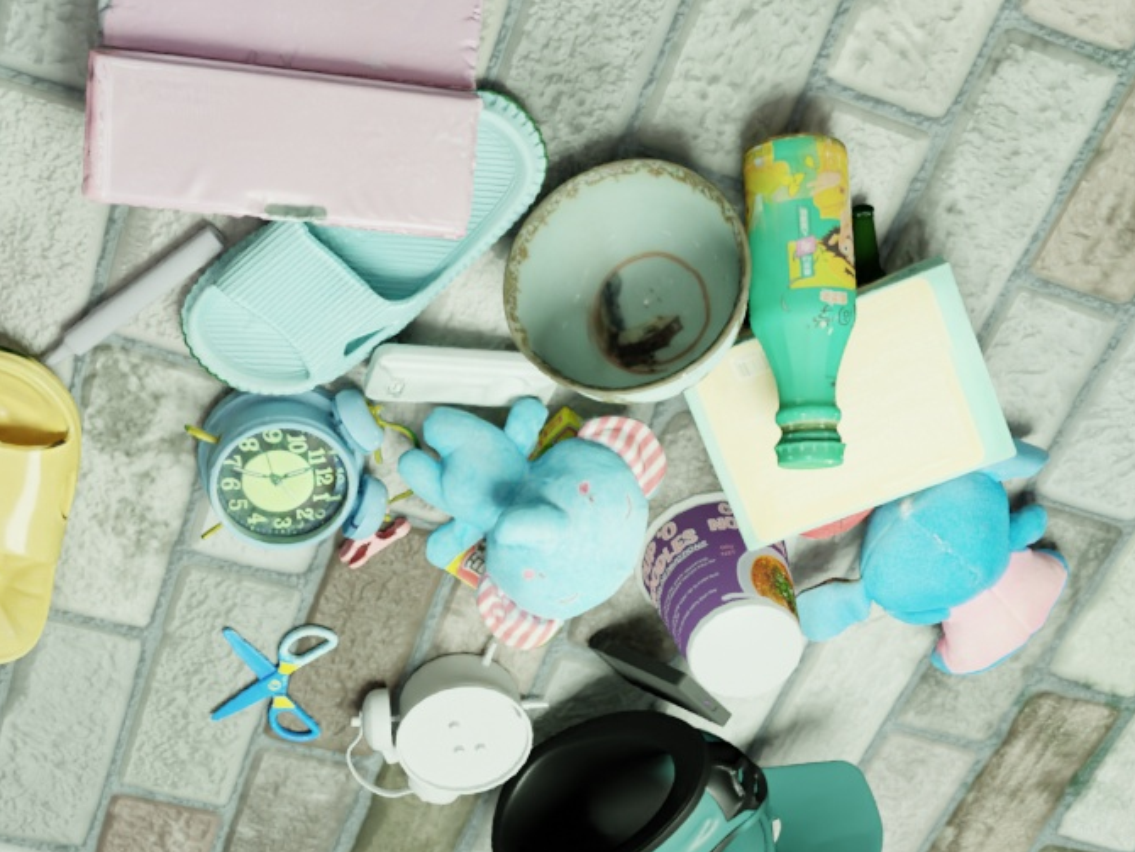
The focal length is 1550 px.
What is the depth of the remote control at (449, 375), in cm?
106.6
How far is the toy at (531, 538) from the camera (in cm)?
106.9
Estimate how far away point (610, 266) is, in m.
0.97
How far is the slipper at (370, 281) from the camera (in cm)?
100.2
